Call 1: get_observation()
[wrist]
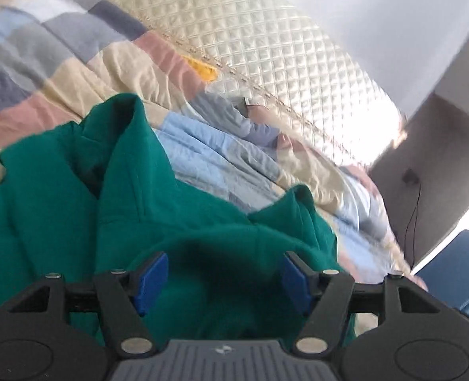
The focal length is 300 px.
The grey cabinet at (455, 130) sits 1.485m from the camera.
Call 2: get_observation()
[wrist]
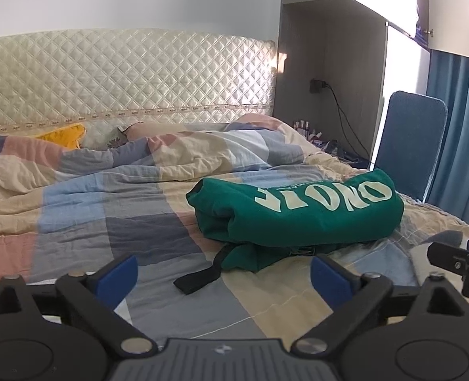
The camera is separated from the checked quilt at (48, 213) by 0.633m.
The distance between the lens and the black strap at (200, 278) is 0.498m.
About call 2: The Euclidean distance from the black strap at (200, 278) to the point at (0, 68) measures 1.152m.
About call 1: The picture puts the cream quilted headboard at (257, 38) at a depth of 1.008m.
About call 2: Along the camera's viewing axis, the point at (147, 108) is 1.252m out.
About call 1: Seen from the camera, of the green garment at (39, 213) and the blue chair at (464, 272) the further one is the blue chair.
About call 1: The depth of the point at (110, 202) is 0.252m.
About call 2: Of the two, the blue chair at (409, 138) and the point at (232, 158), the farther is the blue chair at (409, 138).
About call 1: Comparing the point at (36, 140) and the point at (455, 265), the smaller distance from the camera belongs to the point at (36, 140).
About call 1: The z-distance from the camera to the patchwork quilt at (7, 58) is 0.409m.
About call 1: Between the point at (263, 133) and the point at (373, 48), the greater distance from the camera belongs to the point at (373, 48).
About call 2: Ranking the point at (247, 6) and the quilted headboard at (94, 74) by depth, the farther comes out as the point at (247, 6).
